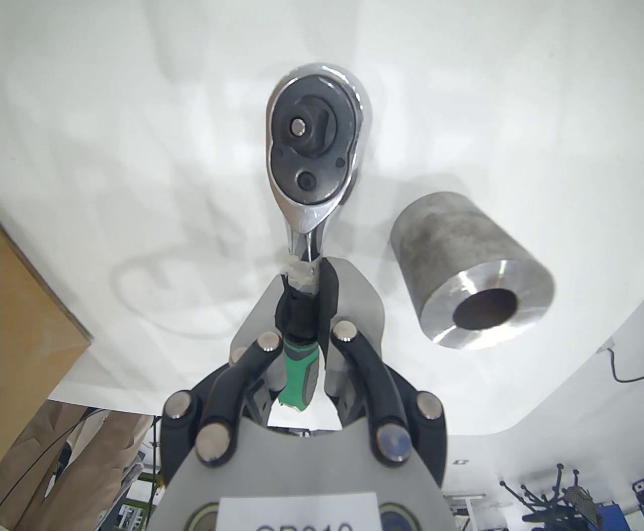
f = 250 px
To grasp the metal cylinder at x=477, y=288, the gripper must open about 37 millimeters.
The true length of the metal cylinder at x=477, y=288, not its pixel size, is 60 millimeters.
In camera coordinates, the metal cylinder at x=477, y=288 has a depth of 66 millimeters.
